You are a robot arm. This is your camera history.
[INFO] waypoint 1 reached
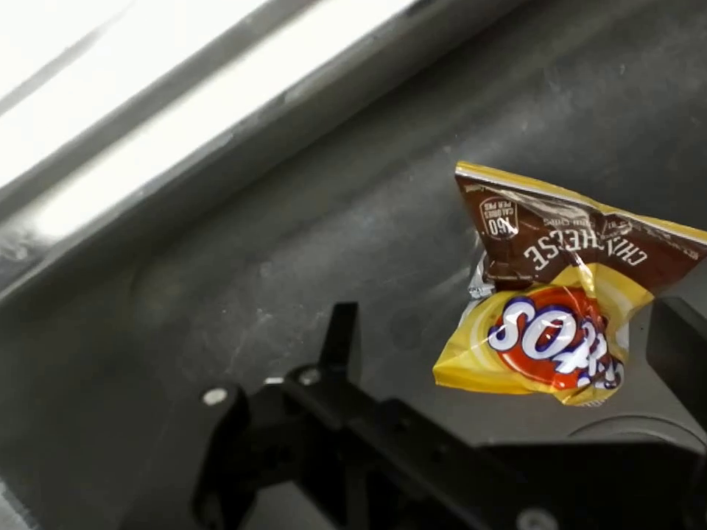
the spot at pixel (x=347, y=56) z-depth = 15 centimeters
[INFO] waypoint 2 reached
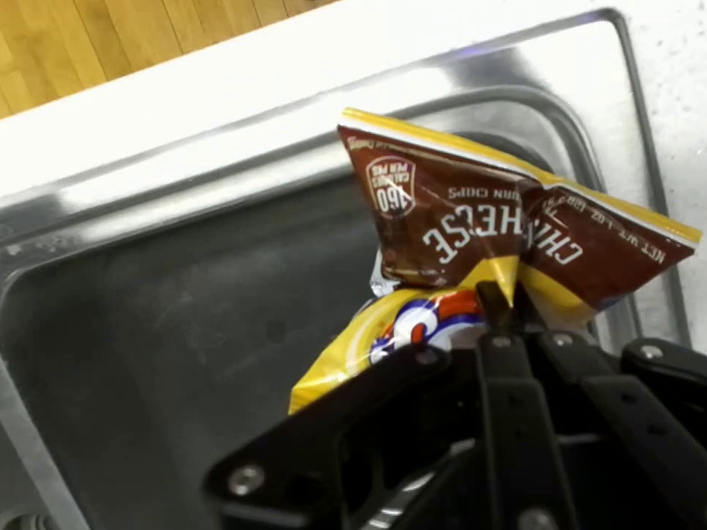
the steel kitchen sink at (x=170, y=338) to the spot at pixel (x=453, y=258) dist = 37 centimeters
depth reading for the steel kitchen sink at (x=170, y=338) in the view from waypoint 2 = 48 centimeters
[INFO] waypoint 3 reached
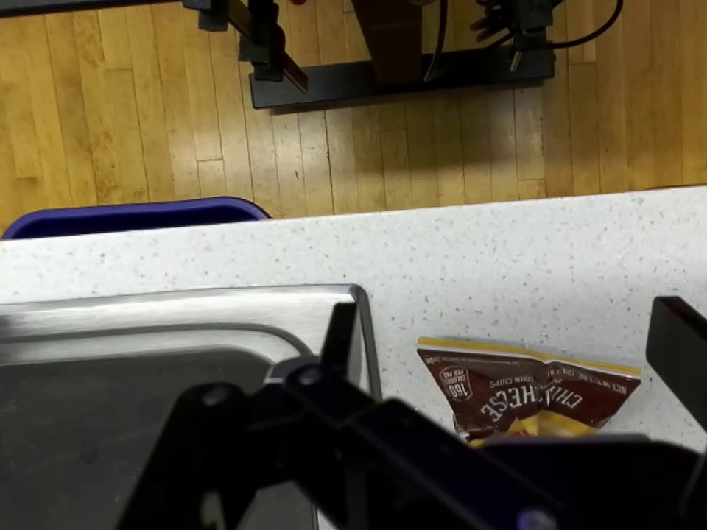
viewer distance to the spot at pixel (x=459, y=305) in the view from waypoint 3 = 33 centimeters
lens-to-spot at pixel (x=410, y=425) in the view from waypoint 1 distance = 9 centimeters
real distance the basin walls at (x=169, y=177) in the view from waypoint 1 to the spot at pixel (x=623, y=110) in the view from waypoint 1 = 21 centimeters
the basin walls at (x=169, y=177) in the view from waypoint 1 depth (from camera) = 17 centimeters
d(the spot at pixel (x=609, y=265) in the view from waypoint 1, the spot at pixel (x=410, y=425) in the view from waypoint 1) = 17 centimeters
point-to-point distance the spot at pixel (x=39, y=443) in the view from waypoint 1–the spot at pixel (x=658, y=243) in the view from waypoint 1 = 27 centimeters
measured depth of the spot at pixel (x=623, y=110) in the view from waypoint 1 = 26 centimeters
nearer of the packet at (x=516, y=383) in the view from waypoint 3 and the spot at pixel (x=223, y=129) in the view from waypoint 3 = The packet at (x=516, y=383) in the view from waypoint 3
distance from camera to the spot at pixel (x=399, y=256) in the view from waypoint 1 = 29 centimeters
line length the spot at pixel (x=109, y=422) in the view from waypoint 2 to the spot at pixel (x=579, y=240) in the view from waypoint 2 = 41 centimeters
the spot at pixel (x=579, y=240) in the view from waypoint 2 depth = 16 centimeters
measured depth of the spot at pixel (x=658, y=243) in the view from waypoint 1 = 23 centimeters
